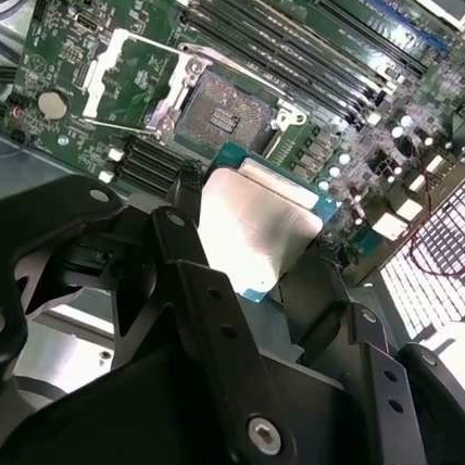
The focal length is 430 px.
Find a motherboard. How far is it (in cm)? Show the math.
Position in the image: (341, 87)
Edge pixels: (5, 118), (452, 118)
Size in pixels = 452 − 5 = 447 px
Actual size ≈ 32.6 cm
Distance = focal length × actual size / size in pixels = 430 × 32.6 / 447 = 31.4 cm
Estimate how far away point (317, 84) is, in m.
0.296
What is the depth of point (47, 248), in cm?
8.5
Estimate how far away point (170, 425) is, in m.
0.065
